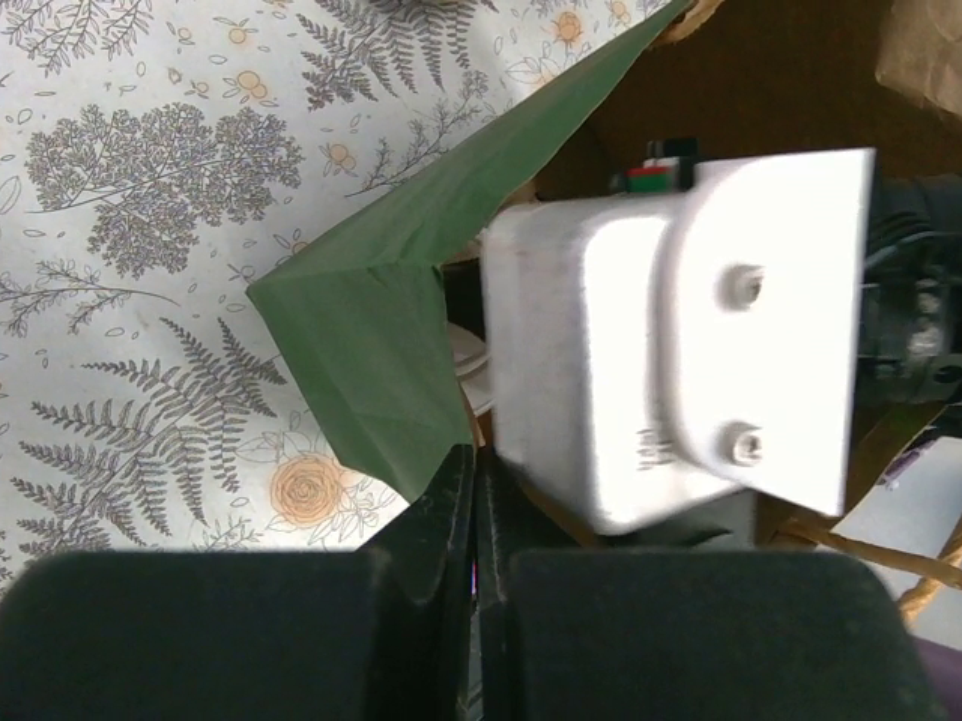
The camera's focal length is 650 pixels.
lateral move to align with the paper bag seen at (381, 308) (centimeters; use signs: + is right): -2.3
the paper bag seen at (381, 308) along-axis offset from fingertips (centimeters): 2.5
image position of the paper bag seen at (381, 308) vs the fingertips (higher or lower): higher
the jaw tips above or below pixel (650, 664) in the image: above
